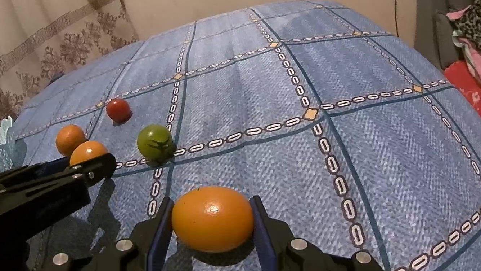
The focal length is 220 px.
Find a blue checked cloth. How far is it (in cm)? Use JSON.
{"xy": [298, 105], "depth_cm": 17.2}
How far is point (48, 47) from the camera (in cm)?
54.5
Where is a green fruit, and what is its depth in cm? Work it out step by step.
Pixel: (154, 139)
Opposite edges: (150, 124), (159, 161)
Size in the image = √((159 − 150)² + (161 − 124)²) = 38 px
Actual size ≈ 3.0 cm
Depth = focal length × actual size / size in the image = 220 × 3.0 / 38 = 17.4 cm
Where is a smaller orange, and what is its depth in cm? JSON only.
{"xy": [90, 149], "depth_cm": 18.0}
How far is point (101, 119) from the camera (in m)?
0.27
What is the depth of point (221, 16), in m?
0.44
